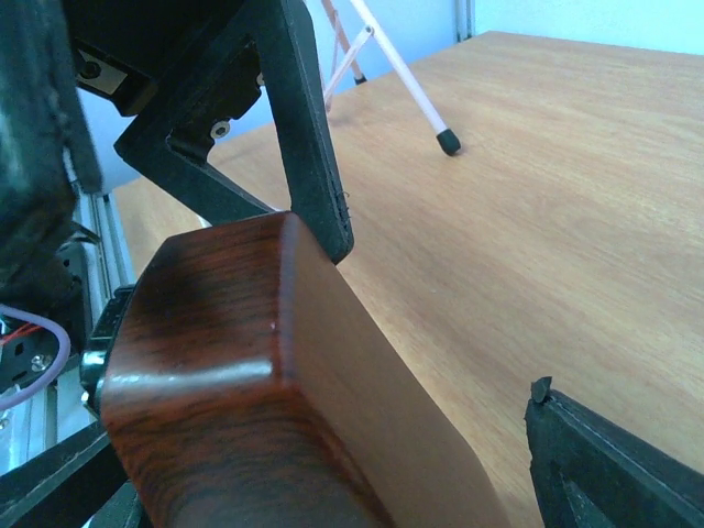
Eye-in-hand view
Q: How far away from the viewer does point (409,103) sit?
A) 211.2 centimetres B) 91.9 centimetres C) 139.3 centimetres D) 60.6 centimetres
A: D
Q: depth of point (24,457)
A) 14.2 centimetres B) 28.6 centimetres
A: B
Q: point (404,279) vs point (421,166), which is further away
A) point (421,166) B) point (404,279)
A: A
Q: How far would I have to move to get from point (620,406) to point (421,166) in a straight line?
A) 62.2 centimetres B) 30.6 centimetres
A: B
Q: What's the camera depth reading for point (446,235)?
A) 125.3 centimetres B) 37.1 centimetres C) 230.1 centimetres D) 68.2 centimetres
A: B
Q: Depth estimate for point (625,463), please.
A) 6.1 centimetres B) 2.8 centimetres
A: A
